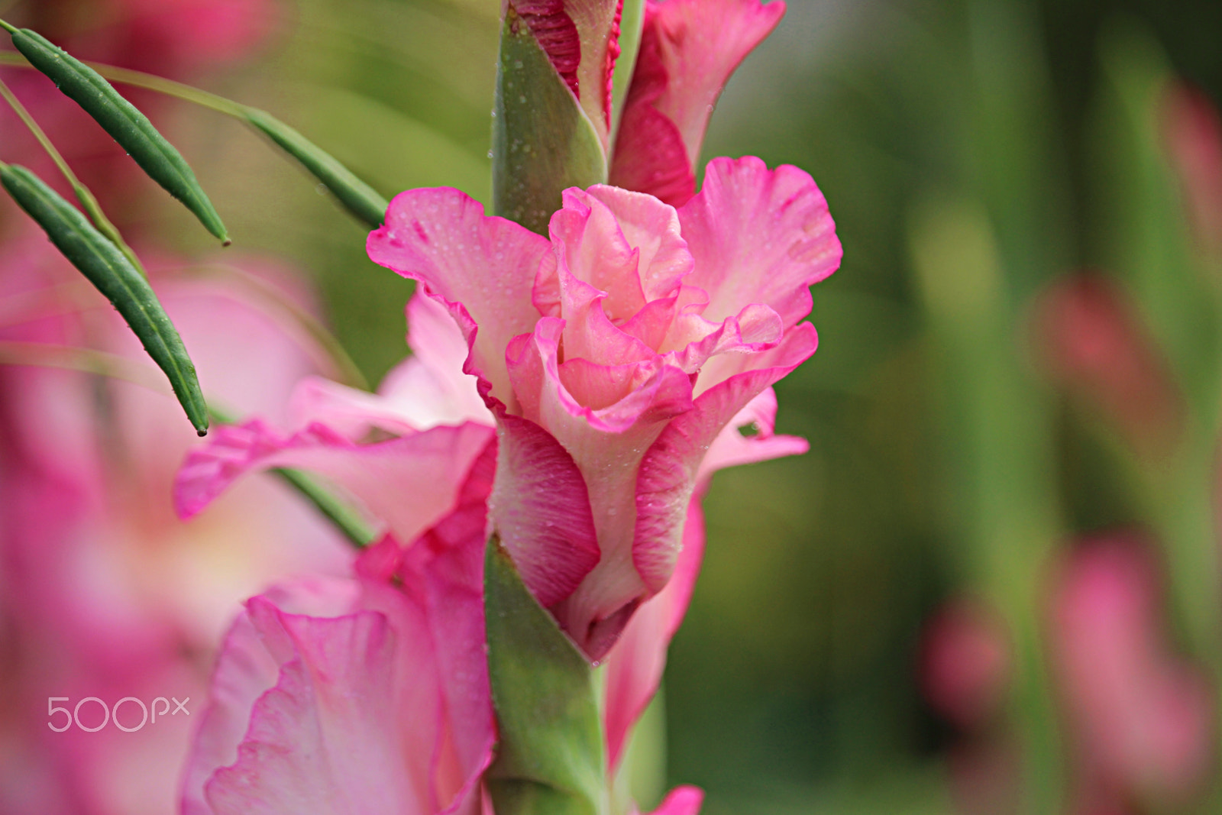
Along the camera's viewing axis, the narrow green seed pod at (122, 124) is twenty-five centimetres out.
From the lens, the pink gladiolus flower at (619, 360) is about twenty-four centimetres away.
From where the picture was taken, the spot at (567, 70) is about twenty-five centimetres away.
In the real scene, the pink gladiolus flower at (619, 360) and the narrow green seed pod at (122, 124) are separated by nine centimetres, point to point.
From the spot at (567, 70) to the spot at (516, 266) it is three centimetres.
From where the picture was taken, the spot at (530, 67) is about twenty-five centimetres away.
